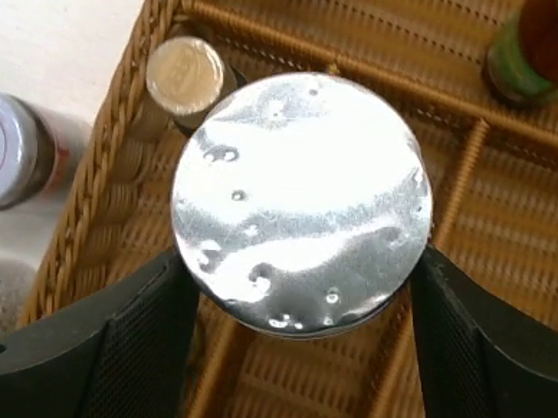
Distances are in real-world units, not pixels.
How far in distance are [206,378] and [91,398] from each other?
221 millimetres

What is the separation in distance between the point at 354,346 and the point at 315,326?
226mm

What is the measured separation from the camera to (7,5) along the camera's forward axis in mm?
372

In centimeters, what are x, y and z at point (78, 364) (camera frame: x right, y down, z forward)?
(-2.7, 2.1, 8.0)

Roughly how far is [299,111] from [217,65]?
82mm

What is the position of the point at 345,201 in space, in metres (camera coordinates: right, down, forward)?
(0.015, -0.002, 0.125)

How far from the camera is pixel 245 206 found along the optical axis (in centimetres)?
12.6

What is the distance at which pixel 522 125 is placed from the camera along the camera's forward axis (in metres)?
0.28

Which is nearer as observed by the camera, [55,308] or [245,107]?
[245,107]

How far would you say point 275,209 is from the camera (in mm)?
126

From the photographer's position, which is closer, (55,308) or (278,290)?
(278,290)

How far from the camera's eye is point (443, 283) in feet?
0.36

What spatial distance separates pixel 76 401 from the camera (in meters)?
0.08

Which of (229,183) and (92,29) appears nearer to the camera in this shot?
(229,183)

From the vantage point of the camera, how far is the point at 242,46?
0.33 metres

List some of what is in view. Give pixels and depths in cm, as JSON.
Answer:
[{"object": "silver-lidded jar", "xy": [301, 203], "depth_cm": 12.6}]

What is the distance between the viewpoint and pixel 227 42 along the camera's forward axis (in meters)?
0.33

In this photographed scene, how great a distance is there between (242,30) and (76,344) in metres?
0.24
